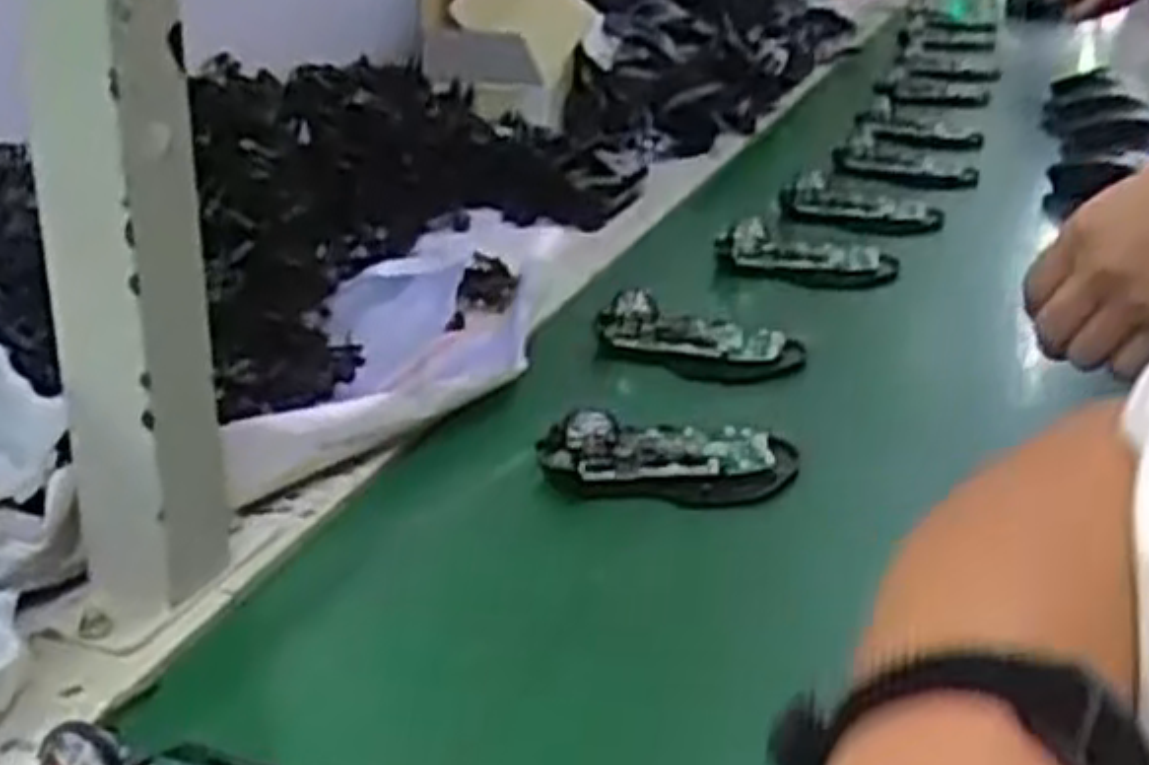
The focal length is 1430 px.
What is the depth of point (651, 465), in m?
0.626
